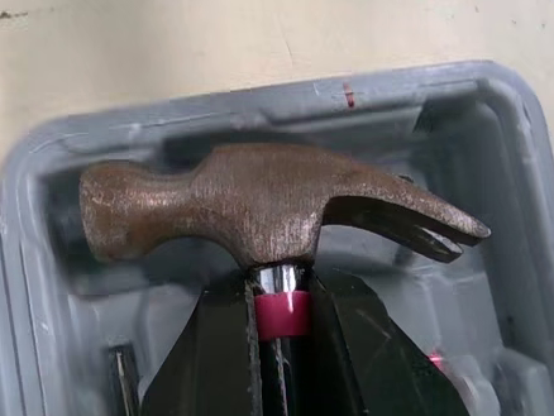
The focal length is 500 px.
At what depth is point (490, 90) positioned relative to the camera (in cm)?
11.4

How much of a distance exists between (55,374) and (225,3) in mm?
97

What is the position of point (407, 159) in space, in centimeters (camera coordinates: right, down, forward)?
(3.1, -1.1, 12.1)

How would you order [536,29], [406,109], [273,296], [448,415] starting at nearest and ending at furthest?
[448,415]
[273,296]
[406,109]
[536,29]

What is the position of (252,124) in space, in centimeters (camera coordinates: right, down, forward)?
(-0.5, -1.7, 10.5)

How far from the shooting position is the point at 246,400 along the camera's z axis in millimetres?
61

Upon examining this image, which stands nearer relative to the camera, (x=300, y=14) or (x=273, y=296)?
(x=273, y=296)

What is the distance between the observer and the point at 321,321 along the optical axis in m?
0.084

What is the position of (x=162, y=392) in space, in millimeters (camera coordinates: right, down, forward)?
(-15, 25, 65)

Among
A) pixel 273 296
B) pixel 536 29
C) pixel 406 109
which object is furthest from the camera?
pixel 536 29

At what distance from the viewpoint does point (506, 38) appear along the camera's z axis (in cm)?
14.0

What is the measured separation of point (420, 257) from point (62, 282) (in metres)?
0.081

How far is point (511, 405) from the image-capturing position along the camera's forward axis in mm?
114

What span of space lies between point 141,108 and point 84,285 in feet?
0.128

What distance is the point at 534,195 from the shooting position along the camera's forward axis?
11.4 cm

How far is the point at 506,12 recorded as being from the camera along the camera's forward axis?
141 millimetres

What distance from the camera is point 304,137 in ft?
0.361

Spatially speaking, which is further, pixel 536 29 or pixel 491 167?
pixel 536 29

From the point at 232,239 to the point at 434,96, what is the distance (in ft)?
0.184

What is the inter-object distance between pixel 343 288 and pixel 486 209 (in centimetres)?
5.1

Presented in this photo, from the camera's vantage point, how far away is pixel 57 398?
9.2 centimetres
